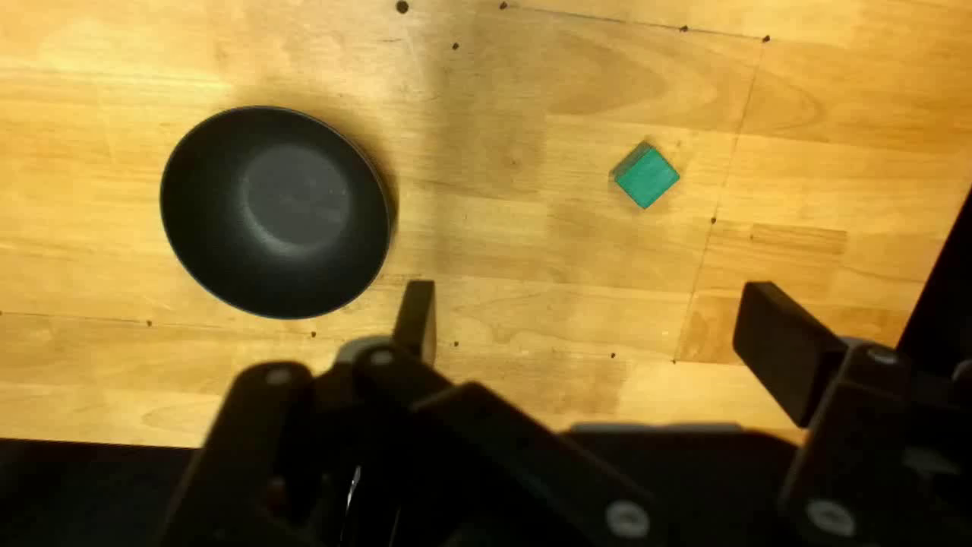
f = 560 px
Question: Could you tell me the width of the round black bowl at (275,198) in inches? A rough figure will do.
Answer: 7

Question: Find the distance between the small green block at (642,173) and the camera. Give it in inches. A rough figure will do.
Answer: 18

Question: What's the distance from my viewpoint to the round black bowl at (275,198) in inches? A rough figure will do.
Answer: 19

